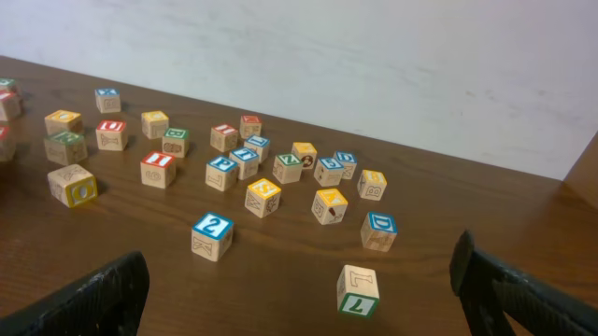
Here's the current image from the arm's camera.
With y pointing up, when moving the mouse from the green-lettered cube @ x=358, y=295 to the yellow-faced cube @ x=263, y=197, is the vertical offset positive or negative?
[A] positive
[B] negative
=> A
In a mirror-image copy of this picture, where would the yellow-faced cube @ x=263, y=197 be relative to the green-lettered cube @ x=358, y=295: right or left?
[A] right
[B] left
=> A
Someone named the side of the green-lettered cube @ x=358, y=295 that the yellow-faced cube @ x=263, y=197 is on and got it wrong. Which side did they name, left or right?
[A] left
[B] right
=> B
